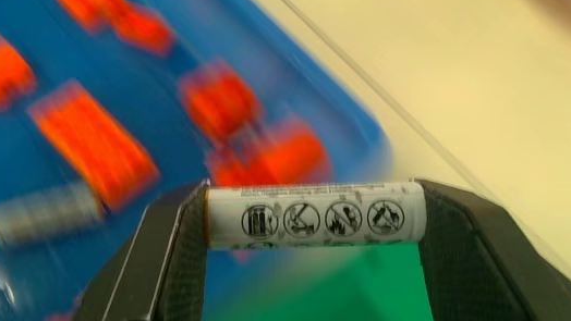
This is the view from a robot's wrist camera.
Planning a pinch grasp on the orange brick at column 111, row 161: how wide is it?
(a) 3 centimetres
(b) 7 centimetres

a

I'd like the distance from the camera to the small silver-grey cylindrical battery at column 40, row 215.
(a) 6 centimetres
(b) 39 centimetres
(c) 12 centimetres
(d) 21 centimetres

d

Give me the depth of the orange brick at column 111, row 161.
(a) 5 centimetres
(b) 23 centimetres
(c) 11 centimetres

b

